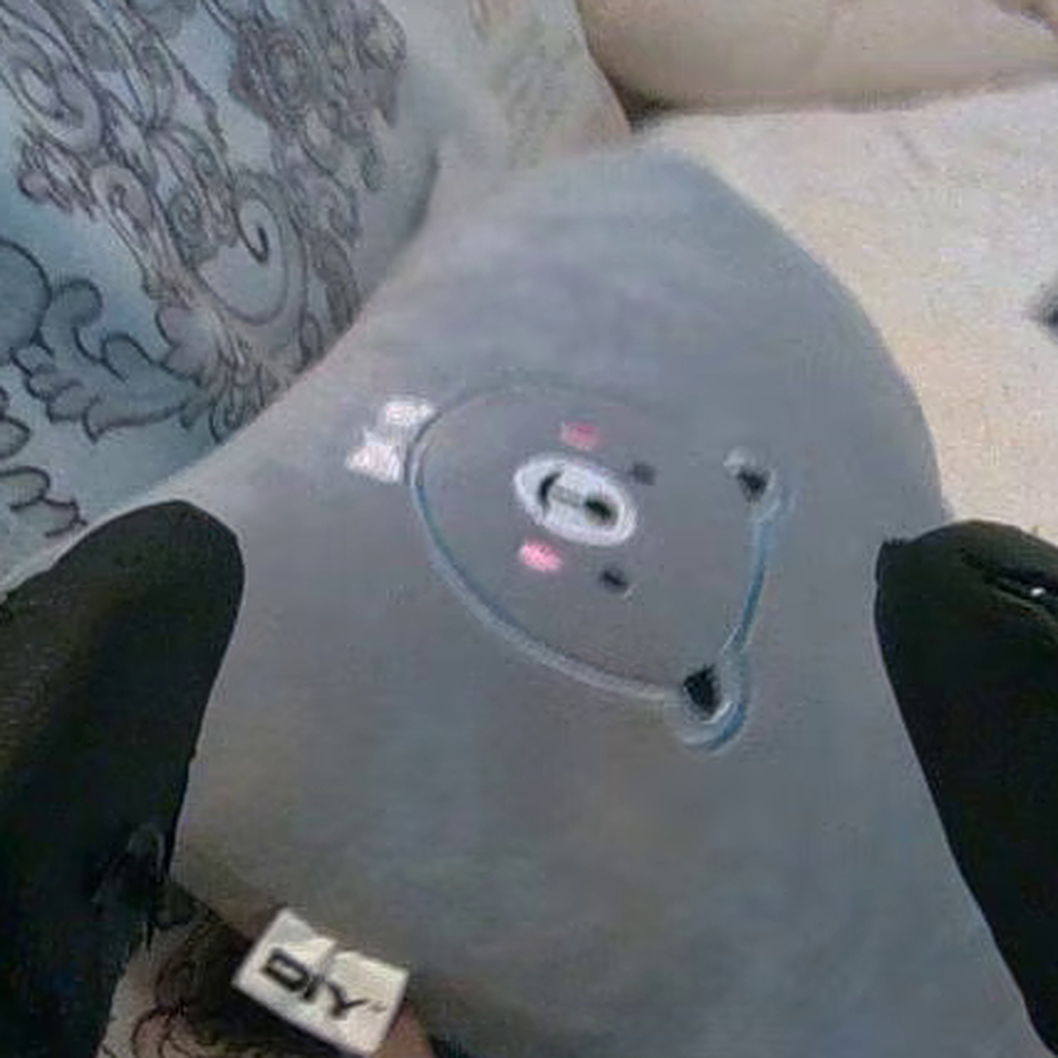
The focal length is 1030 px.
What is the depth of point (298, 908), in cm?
18.4
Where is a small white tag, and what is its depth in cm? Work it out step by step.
Location: (318, 987)
Edges: (252, 949), (393, 1022)
Size in pixels = √((393 - 252)² + (1022 - 949)²) = 159 px
True size ≈ 2.9 cm
Distance = focal length × true size / size in pixels = 1030 × 2.9 / 159 = 18.8 cm
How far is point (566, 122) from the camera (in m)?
0.773
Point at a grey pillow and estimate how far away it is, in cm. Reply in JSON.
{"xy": [618, 707], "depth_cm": 19.7}
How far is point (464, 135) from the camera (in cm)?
52.1
